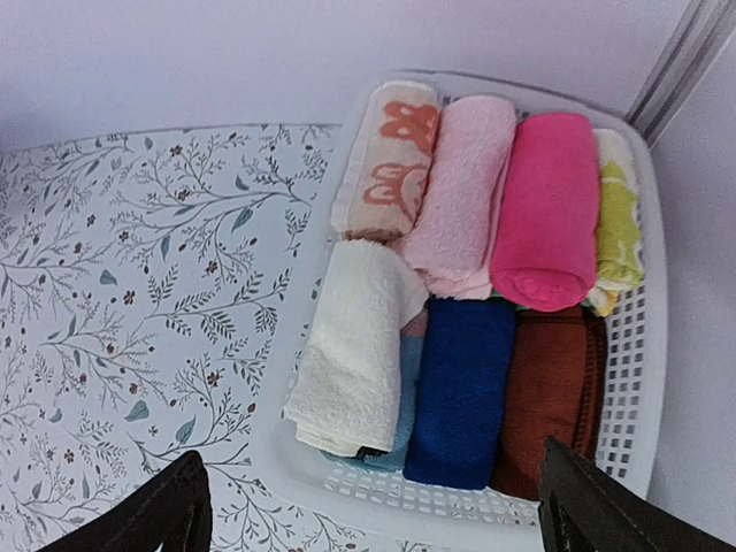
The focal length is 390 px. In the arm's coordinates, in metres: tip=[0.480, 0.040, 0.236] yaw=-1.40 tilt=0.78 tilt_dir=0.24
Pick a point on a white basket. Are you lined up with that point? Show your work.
White basket: at (380, 503)
Where the gripper would land if lowered vertically: (391, 435)
Offset right in the picture ≈ -0.007 m
Offset up in the picture ≈ -0.043 m
Picture right, in the arm's axes = (cos(yaw), sin(yaw)) = (cos(-1.40), sin(-1.40)) = (0.170, -0.985)
Picture up, in the arm's axes = (-sin(yaw), cos(yaw)) = (0.985, 0.170)
Move = offset right × picture right + offset up × picture up = -0.007 × (0.170, -0.985) + (-0.043) × (0.985, 0.170) = (-0.044, 0.000) m
Goal = tip + move = (0.480, 0.040) + (-0.044, 0.000) = (0.436, 0.040) m
Distance to move = √((-0.044)² + 0.000²) = 0.044 m
Lined up (within 0.02 m)? 0.044 ≥ 0.02, so no
